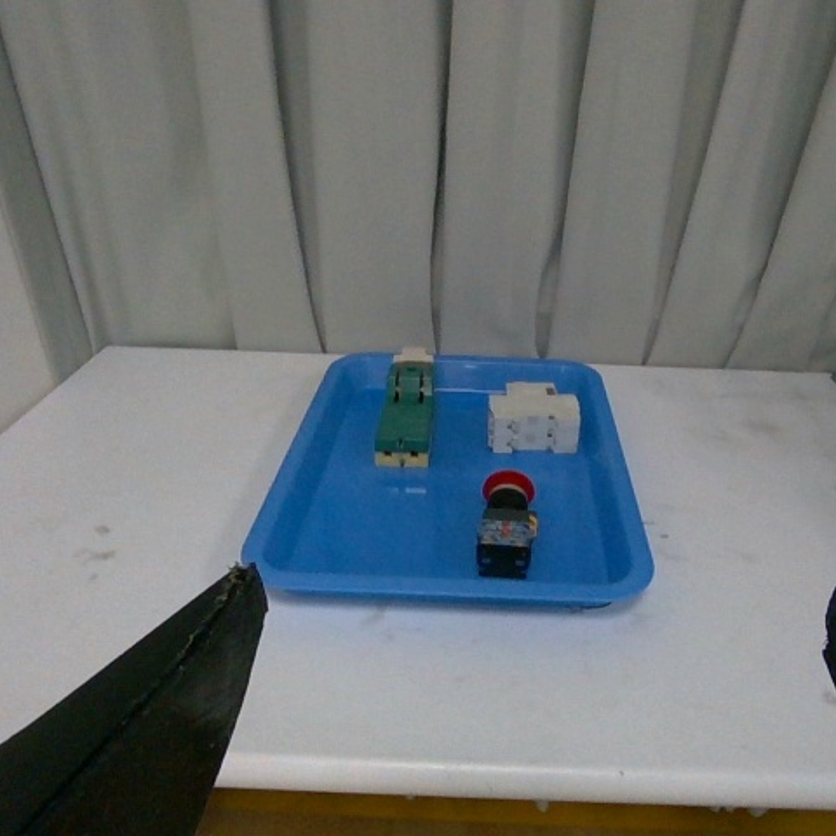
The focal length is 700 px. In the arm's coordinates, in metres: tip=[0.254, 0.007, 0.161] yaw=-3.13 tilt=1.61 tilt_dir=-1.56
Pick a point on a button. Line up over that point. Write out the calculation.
Button: at (507, 525)
Spot straight below the gripper: below the image
Gap right in the image: about 0.024 m
Gap up in the image: about 0.299 m
Image right, in the arm's axes = (cos(yaw), sin(yaw)) = (cos(-3.13), sin(-3.13)) = (-1.000, -0.012)
Image up, in the arm's axes = (-sin(yaw), cos(yaw)) = (0.012, -1.000)
Move = gap right * image right + gap up * image up = 0.024 * (-1.000, -0.012) + 0.299 * (0.012, -1.000) = (-0.020, -0.299) m
Target = tip + move = (0.254, 0.007) + (-0.020, -0.299) = (0.234, -0.292) m
Distance to move = sqrt((-0.020)^2 + (-0.299)^2) = 0.300 m
Lined up before the move (within 0.02 m)? 0.300 >= 0.02, so no
